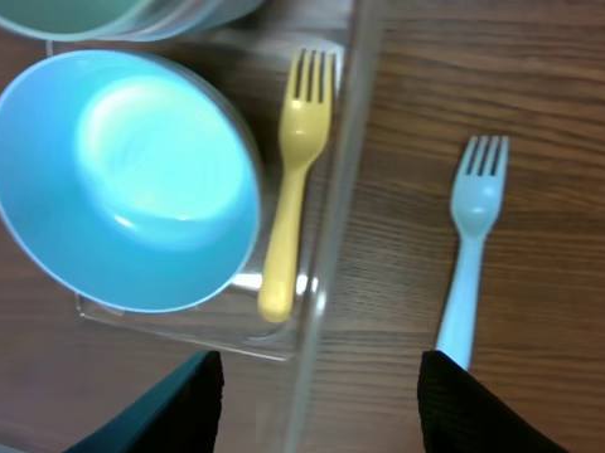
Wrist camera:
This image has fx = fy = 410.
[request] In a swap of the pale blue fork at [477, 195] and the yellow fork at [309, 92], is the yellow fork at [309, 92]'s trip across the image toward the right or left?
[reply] right
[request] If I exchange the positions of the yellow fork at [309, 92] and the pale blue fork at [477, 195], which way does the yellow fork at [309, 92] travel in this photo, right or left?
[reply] right
